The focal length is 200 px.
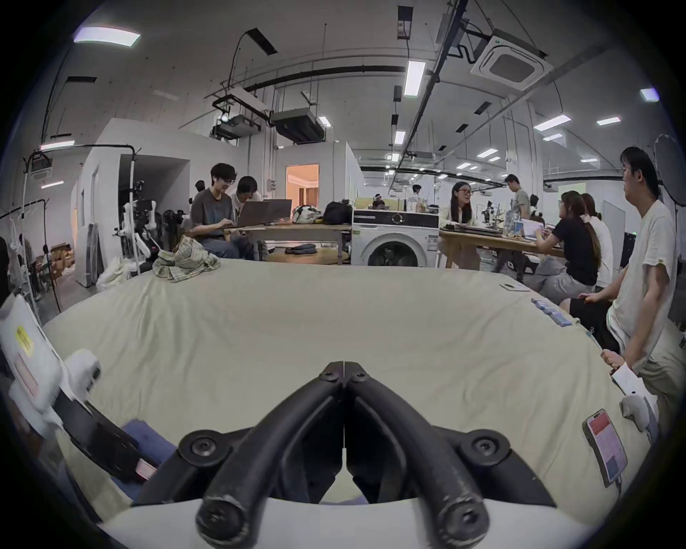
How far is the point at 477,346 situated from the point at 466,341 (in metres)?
0.027

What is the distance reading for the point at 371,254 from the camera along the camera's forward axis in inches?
53.71

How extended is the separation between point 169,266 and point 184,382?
0.815 m

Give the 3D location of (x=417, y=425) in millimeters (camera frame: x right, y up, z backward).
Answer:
(25, -51, -53)

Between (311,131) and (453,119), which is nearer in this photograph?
(311,131)

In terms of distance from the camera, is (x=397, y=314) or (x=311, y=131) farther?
(x=311, y=131)

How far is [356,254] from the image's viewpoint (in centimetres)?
136.4

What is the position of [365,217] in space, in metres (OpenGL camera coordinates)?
(0.146, 0.370, -1.282)

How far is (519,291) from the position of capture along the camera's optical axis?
64.4 cm

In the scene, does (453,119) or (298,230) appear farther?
(453,119)

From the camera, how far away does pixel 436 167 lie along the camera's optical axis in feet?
22.766

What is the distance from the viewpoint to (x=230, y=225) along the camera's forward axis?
140.6 cm

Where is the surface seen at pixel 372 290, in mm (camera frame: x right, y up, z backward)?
(99, -52, -666)

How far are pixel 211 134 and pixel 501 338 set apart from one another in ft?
22.551

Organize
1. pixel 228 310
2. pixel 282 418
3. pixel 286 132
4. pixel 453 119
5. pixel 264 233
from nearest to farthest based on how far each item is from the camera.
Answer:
pixel 282 418 < pixel 228 310 < pixel 264 233 < pixel 286 132 < pixel 453 119

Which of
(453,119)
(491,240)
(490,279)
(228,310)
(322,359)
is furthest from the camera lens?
(453,119)

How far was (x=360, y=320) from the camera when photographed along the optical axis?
0.476m

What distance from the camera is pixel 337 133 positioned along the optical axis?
6.670 m

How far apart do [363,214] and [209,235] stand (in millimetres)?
1317

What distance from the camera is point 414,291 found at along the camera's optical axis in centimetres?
66.3

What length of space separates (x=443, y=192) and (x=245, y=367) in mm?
8362

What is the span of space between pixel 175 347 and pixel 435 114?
29.365ft

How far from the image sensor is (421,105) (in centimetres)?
357.7
